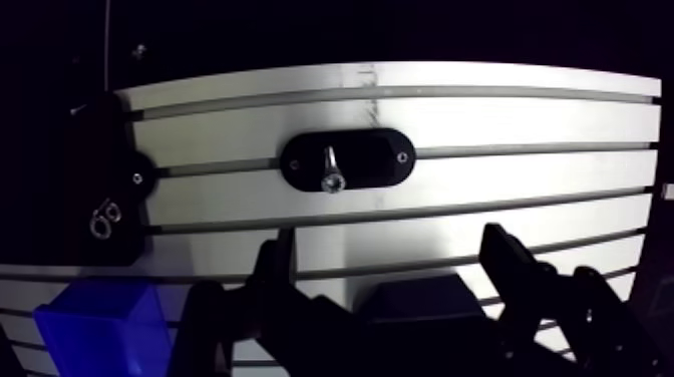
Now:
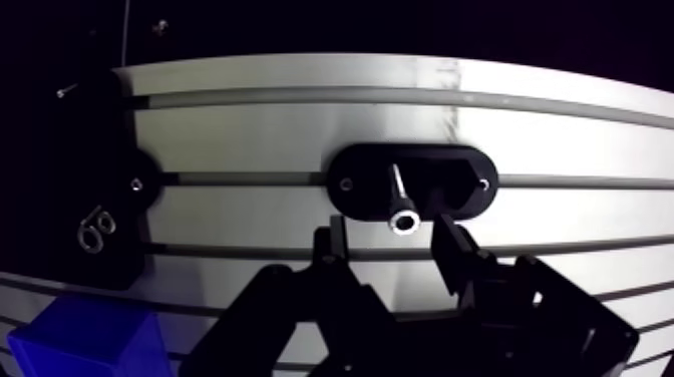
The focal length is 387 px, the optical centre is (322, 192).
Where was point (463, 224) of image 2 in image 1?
[390, 190]
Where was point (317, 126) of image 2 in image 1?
[270, 123]
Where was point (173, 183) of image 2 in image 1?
[165, 176]
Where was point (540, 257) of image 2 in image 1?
[466, 215]
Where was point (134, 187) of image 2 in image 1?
[136, 181]
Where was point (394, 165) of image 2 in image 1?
[329, 147]
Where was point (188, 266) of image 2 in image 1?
[179, 242]
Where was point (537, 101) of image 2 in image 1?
[446, 88]
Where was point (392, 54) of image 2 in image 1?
[323, 64]
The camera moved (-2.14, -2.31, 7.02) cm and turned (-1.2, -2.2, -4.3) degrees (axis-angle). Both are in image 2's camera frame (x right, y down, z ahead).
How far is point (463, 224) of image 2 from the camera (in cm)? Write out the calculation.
In image 1: (390, 190)
Lens distortion: too large to triangulate
Depth by eye ≈ 23.3 cm
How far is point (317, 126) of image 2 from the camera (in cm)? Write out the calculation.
In image 1: (270, 123)
Lens distortion: small
Without the rotation = (270, 123) rotated by (1.2, 2.2, 4.3) degrees = (290, 112)
Parallax in x = 290 − 317 = -27 px
Pixels from centre = 290 − 322 = -32 px
Depth = (focal length × move right − pixels from centre × move ahead) ÷ parallax = (387 × (-2.14) − (-32) × 7.02) ÷ (-27) = (-828.18 − (-224.64)) ÷ (-27) = -603.54 ÷ (-27) = 22.4 cm
